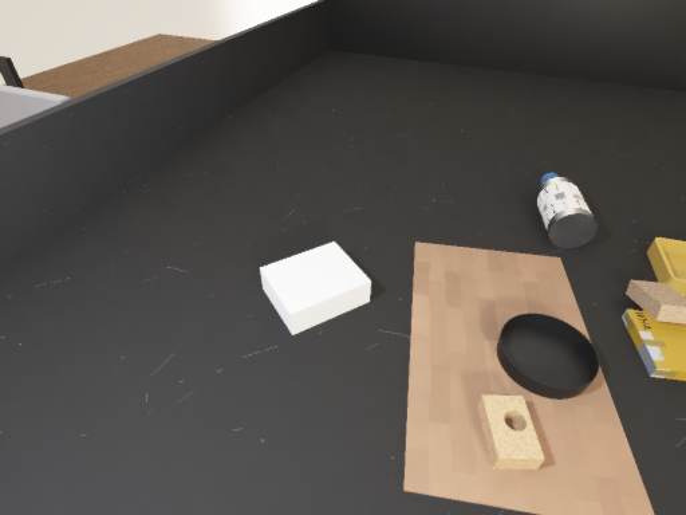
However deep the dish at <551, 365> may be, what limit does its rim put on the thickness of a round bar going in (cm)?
10.2
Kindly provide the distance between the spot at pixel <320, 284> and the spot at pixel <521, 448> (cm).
27.4
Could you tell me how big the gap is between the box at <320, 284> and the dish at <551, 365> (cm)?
16.3
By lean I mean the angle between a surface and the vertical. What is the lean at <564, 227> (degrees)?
0
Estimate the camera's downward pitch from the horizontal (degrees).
40
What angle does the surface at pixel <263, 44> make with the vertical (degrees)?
0
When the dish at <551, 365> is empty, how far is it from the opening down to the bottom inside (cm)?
2.0
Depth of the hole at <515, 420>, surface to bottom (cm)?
1.9
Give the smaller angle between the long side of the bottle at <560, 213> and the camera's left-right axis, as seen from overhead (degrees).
81
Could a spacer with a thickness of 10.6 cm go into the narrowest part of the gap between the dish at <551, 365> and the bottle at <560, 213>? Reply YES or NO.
YES.
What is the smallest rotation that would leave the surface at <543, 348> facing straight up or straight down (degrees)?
0
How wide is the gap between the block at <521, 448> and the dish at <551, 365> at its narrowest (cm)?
2.5
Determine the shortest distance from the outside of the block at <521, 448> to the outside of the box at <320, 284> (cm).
18.3
